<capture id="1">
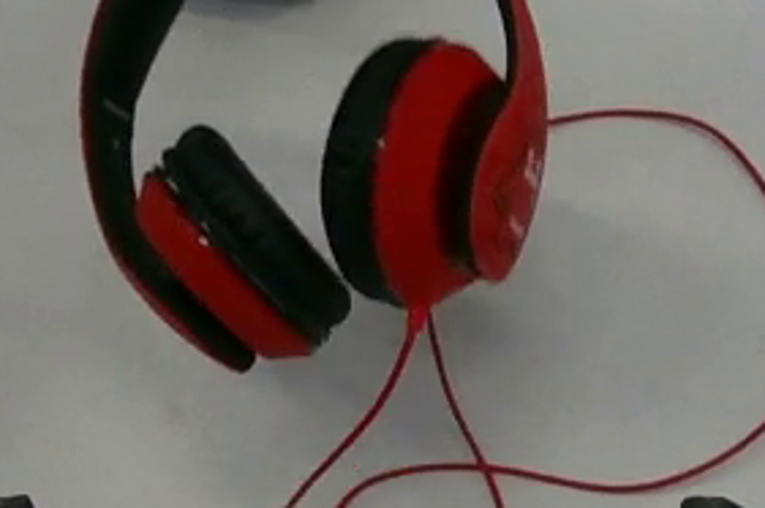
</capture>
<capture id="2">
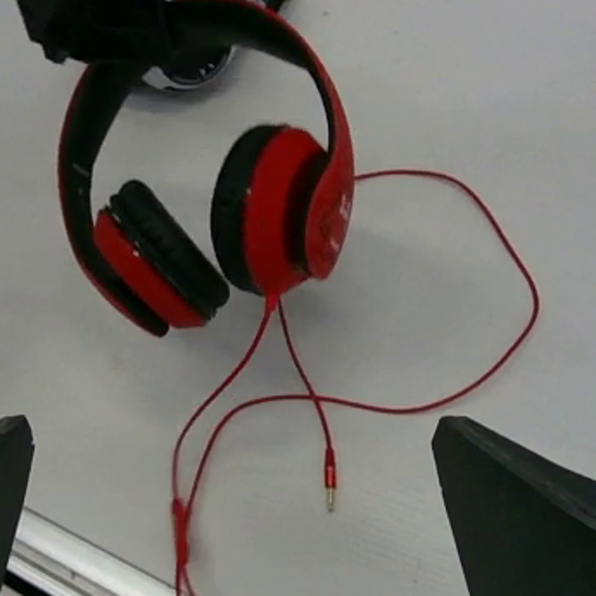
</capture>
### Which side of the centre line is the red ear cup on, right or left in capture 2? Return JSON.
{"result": "left"}

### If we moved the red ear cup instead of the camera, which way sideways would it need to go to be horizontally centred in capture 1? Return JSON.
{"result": "right"}

